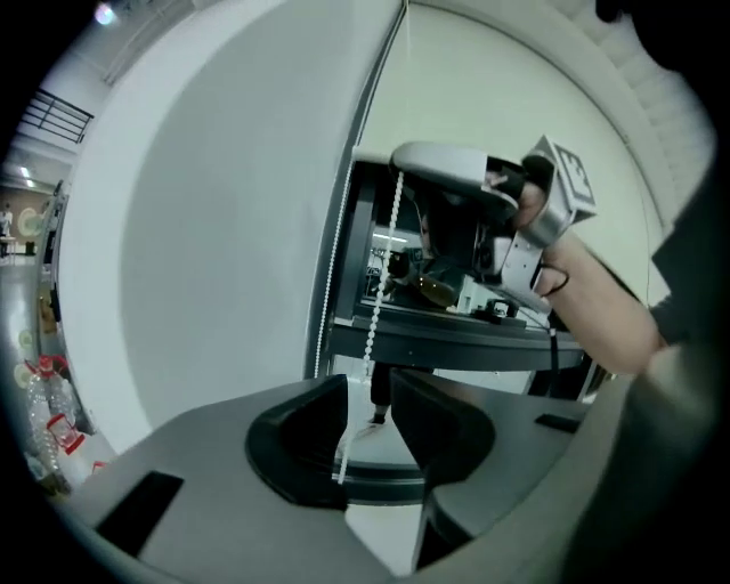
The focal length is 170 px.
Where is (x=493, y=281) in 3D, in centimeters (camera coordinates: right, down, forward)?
(11.5, -0.9, 13.4)

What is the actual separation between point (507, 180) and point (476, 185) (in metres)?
0.026

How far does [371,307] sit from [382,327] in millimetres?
46

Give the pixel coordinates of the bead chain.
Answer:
(383, 275)

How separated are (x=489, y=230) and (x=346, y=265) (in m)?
0.228

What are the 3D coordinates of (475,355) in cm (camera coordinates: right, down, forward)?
(24.7, 14.7, 33.8)

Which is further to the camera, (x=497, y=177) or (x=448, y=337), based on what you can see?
(x=448, y=337)

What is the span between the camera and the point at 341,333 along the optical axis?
32.5 centimetres

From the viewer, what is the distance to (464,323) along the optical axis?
0.339 m

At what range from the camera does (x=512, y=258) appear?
0.117 metres

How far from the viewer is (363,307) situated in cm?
33.3

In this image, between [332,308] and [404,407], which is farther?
[332,308]

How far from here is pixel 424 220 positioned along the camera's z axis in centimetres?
16.5

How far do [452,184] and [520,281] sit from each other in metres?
0.100

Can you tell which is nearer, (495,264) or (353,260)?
(495,264)

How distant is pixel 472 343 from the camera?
334 mm

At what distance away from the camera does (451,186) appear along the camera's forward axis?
12.2 cm

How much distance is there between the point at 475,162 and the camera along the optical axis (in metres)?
0.102
